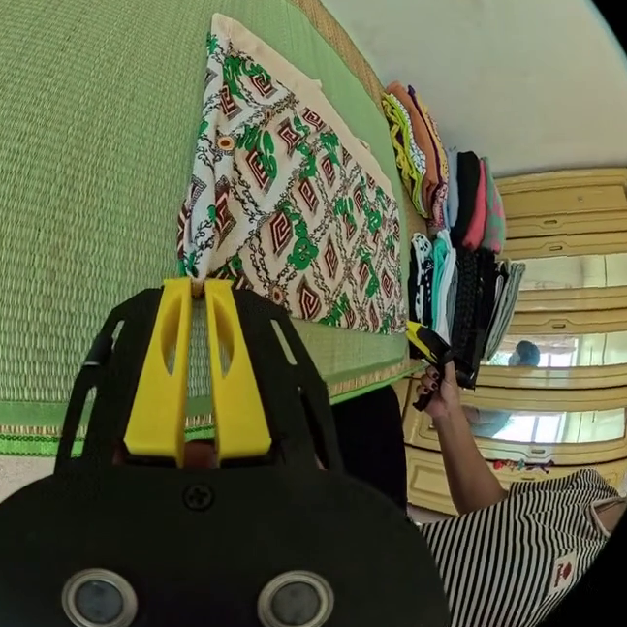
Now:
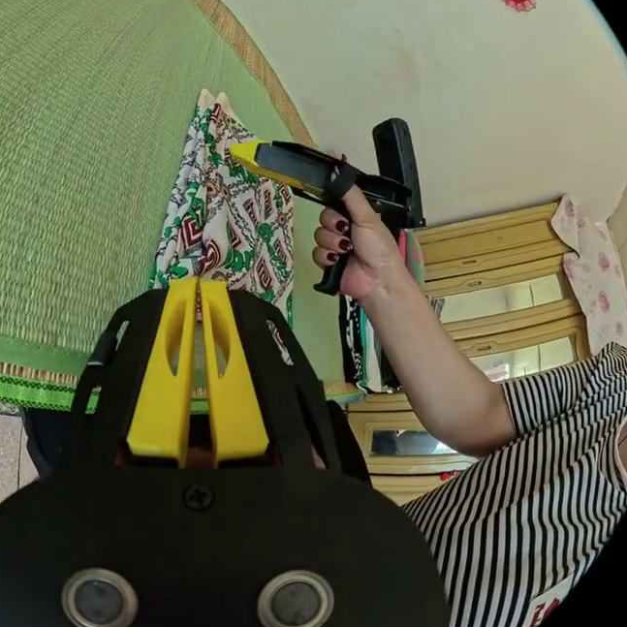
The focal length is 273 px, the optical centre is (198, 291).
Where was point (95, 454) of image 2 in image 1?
on the gripper
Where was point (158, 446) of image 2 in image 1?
on the gripper
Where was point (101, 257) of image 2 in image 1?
[36, 278]
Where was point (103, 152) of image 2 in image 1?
[36, 135]
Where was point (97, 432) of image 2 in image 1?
on the gripper
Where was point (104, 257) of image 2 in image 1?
[39, 277]
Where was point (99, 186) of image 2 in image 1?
[30, 183]
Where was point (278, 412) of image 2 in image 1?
on the gripper
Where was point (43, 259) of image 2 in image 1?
out of view
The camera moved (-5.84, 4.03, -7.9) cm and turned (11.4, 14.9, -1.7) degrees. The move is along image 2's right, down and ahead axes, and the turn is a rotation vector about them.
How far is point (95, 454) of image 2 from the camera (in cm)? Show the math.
In image 1: it moves with the camera, so can't triangulate
Estimated depth ≈ 5.8 cm
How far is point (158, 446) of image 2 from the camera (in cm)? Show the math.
In image 1: it moves with the camera, so can't triangulate
Estimated depth ≈ 6.2 cm
